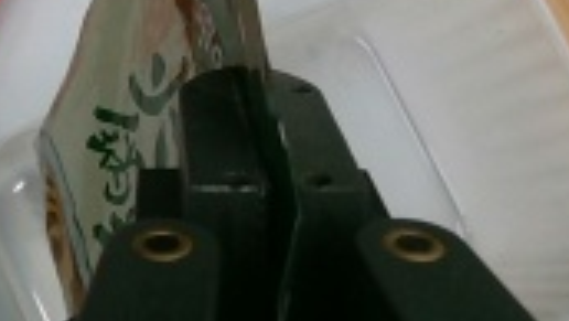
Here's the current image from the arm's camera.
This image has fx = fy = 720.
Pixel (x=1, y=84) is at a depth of 285 mm.
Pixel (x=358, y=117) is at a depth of 366 mm.
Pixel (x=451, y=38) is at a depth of 337 mm.
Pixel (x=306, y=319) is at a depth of 82 mm.
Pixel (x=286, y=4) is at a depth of 357 mm.
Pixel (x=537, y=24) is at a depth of 308 mm.
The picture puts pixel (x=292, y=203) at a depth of 79 mm.
